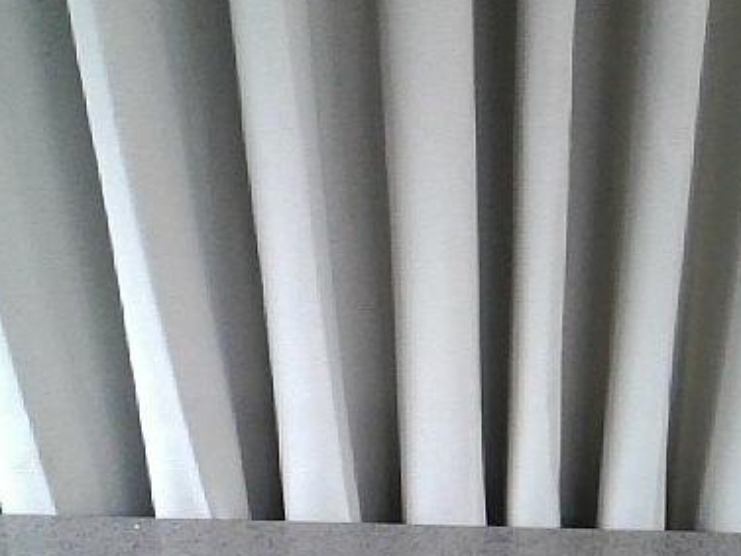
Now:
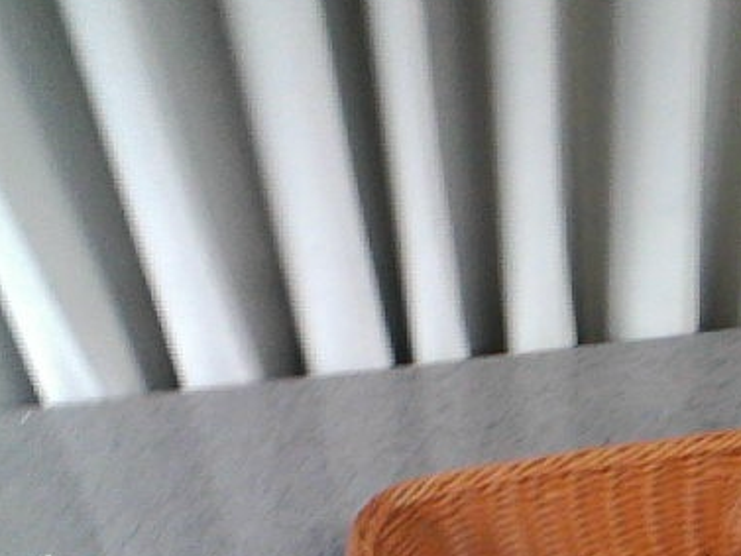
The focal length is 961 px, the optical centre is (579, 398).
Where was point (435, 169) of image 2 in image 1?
[563, 347]
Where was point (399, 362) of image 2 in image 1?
[493, 523]
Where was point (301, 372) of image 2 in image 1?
[398, 520]
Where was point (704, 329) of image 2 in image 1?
out of view
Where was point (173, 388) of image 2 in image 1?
[278, 518]
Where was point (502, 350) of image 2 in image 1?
[592, 525]
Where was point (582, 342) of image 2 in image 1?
[671, 529]
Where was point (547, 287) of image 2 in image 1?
[648, 469]
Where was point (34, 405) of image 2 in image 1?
[147, 517]
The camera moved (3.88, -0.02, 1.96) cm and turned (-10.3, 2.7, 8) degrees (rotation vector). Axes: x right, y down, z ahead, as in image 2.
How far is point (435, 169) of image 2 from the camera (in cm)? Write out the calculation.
In image 1: (563, 347)
Lens distortion: small
With the camera's turn undone = (563, 347) rotated by (10.3, -2.7, -8) degrees = (497, 176)
Shift in x = 497 - 435 = 62 px
Pixels from centre = 497 - 579 = -82 px
Depth = (focal length * move right - pixels from centre * move ahead) / shift = (961 * 3.88 - (-82) * 1.96) / 62 = (3728.68 - (-160.72)) / 62 = 3889.4 / 62 = 62.7 cm
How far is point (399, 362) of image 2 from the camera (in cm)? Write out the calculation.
In image 1: (493, 523)
Lens distortion: small
With the camera's turn undone = (493, 523) rotated by (10.3, -2.7, -8) degrees = (454, 364)
Shift in x = 454 - 399 = 55 px
Pixels from centre = 454 - 579 = -125 px
Depth = (focal length * move right - pixels from centre * move ahead) / shift = (961 * 3.88 - (-125) * 1.96) / 55 = (3728.68 - (-245)) / 55 = 3973.68 / 55 = 72.2 cm
